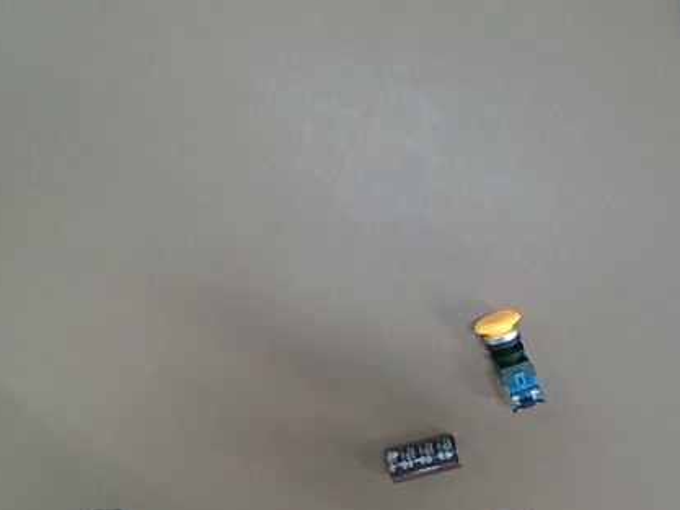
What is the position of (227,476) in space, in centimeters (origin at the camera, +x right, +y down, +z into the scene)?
(-10.3, 20.4, 56.8)

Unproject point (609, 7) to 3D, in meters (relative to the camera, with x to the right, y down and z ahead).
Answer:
(0.223, -0.204, 0.528)

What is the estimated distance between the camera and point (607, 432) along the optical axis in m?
0.54

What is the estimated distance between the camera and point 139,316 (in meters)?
0.57

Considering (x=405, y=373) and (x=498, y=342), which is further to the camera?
(x=405, y=373)

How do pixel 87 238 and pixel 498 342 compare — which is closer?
pixel 498 342

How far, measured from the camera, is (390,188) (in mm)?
547

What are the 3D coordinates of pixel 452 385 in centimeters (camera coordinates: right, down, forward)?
(10.0, 11.6, 55.0)

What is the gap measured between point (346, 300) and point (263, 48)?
22.7 centimetres

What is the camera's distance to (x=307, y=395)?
56.0 cm

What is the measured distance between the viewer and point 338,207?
551 millimetres

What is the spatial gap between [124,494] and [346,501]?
0.679ft

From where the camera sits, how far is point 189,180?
0.56m

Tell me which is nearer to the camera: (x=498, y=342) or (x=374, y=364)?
(x=498, y=342)

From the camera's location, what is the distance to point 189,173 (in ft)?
1.83

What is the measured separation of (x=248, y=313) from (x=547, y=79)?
324mm

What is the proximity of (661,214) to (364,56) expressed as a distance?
0.28 meters

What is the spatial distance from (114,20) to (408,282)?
0.34m

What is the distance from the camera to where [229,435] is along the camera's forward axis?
56.6 cm

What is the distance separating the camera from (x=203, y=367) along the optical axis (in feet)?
1.86

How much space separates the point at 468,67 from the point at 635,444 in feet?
1.18
